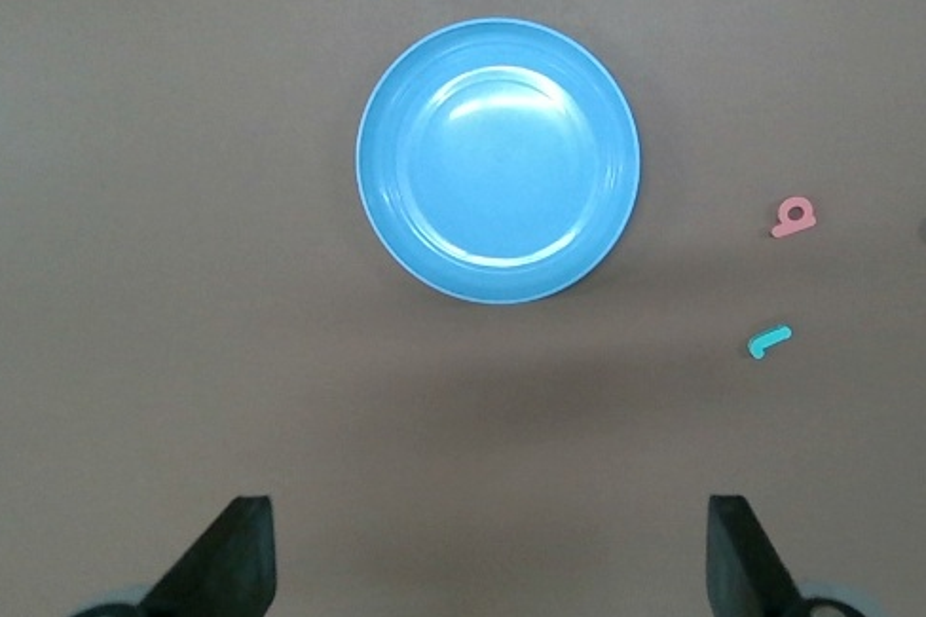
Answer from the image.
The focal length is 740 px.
The separation between the fingertips and the blue plate at (498, 141) measures 15.2 inches.
